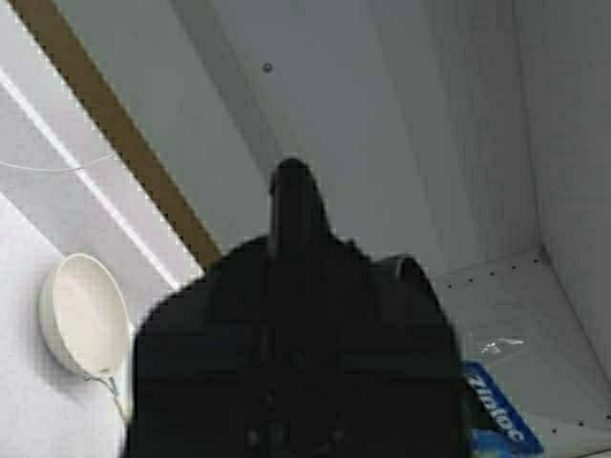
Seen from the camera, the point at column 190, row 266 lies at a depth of 85.6 centimetres.
